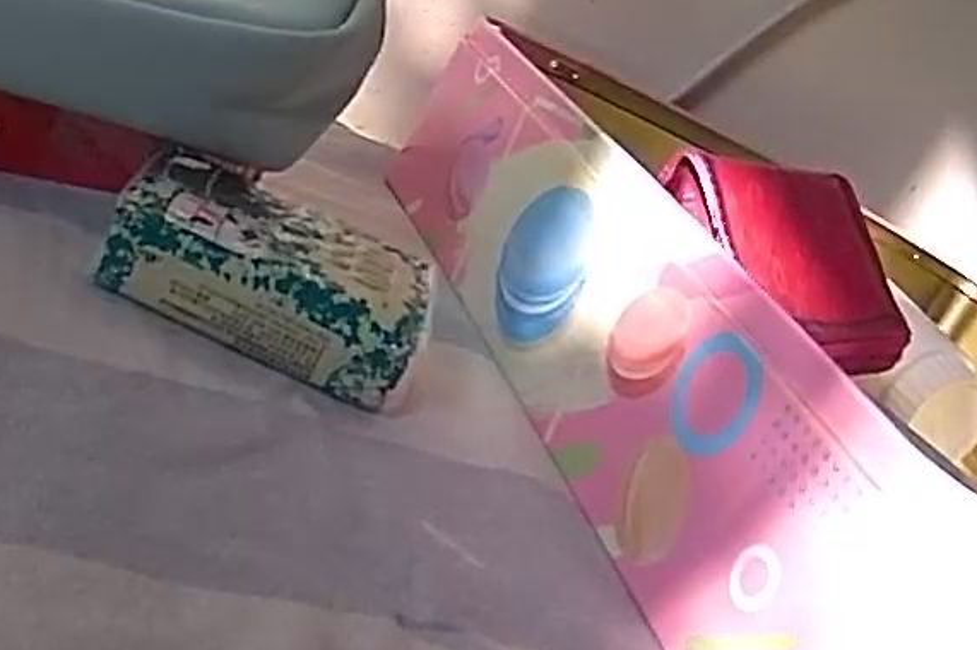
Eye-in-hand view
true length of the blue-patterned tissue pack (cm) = 7.4
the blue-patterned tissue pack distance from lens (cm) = 27.8
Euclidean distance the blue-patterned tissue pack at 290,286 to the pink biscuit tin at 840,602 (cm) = 13.5
